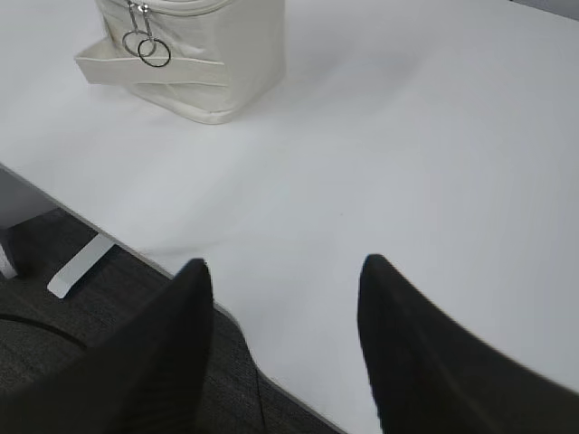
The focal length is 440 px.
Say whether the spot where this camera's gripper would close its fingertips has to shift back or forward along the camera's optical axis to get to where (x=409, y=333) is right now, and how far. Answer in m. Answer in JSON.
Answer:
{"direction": "back", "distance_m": 0.039}

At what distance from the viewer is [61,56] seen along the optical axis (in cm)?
57.6

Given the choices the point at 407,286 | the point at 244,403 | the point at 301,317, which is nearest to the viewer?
the point at 407,286

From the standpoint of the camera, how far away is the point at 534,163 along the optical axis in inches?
16.37

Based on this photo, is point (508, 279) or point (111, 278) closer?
point (508, 279)

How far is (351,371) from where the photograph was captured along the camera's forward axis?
31.5 centimetres

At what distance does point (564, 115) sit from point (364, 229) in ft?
0.811

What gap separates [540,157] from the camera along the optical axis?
0.420m

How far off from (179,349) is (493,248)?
0.337 m

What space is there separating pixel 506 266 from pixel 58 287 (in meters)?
1.232

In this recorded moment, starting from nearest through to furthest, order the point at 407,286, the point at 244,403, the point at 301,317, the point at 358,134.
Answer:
the point at 407,286, the point at 301,317, the point at 358,134, the point at 244,403

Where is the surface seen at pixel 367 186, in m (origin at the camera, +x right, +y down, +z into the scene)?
(0.071, -0.013, 0.412)

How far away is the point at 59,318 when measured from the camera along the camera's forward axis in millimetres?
1210

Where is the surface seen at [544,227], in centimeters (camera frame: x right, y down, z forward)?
(21.2, 2.3, 37.5)

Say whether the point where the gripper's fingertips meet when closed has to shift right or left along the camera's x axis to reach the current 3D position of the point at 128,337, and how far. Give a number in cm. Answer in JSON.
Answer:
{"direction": "left", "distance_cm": 2.8}

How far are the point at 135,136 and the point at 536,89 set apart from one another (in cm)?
42.9

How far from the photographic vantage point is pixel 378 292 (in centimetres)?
10.0

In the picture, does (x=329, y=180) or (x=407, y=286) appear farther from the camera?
(x=329, y=180)

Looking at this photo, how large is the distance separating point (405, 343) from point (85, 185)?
0.424 meters

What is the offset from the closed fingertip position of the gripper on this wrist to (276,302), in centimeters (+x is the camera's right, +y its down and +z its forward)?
(-1.1, 5.5, 22.9)

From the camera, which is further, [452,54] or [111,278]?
[111,278]

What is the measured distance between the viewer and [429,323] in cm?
8.4

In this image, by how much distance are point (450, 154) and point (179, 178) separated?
26.4 cm

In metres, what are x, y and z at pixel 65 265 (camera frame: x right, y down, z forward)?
(-0.651, 0.187, 1.289)

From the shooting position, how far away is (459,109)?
46.4 cm

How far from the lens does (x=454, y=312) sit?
13.27 inches

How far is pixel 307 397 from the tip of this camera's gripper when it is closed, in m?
0.216
